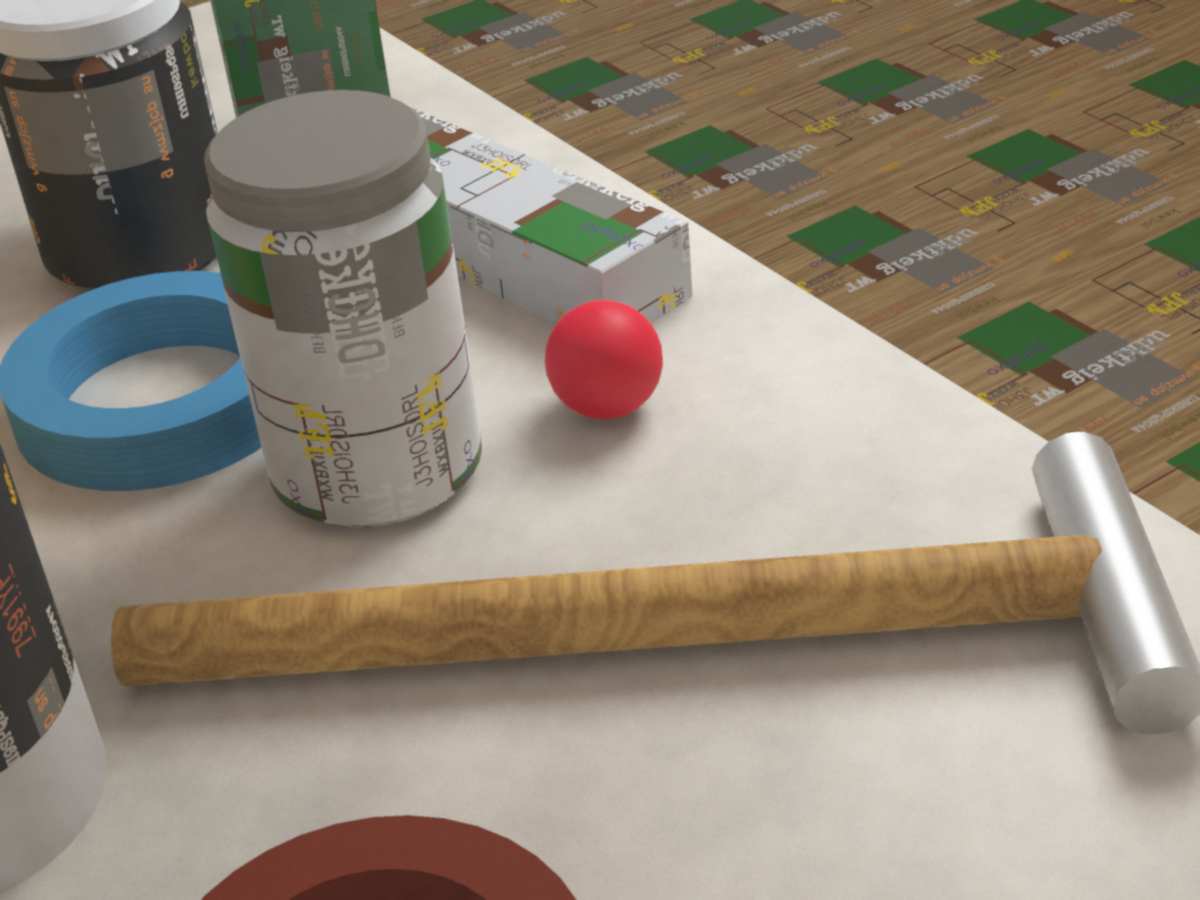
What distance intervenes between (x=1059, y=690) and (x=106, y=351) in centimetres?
39.1

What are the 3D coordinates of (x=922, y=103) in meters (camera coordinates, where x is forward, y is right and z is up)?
(2.284, 0.401, 0.431)

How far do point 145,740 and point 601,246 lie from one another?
0.259 meters

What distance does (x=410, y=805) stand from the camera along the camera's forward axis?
1.726ft

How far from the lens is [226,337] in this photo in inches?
28.43

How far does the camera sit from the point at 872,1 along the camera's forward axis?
254.0 cm

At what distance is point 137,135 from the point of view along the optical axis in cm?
72.5

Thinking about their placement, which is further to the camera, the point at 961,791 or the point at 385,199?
the point at 385,199

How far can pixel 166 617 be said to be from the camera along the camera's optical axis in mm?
561

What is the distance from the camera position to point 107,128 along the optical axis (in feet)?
2.356

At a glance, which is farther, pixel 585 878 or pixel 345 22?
pixel 345 22

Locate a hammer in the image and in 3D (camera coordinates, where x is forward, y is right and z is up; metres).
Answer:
(727, 605), at (0.553, 0.038, -0.047)

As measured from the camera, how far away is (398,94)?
0.901 metres

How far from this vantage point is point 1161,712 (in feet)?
1.706

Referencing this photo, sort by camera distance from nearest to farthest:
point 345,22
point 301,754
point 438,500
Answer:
point 301,754 → point 438,500 → point 345,22

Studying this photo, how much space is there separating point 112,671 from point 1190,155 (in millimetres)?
1805

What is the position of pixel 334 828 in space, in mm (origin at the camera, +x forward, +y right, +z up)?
(489, -71, -101)

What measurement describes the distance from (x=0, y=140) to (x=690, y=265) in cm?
37.9
